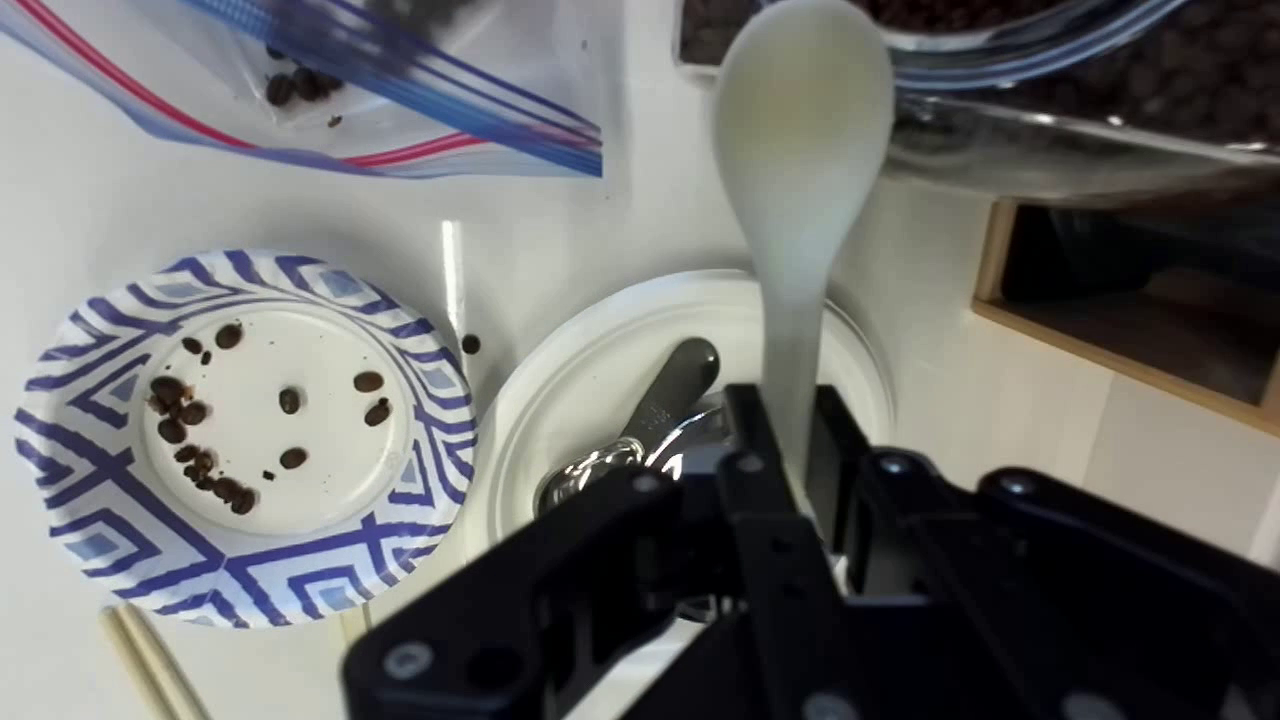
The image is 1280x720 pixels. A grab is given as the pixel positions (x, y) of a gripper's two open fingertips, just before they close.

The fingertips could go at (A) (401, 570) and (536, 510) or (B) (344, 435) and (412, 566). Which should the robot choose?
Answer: B

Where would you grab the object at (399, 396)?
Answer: [[303, 438], [467, 510]]

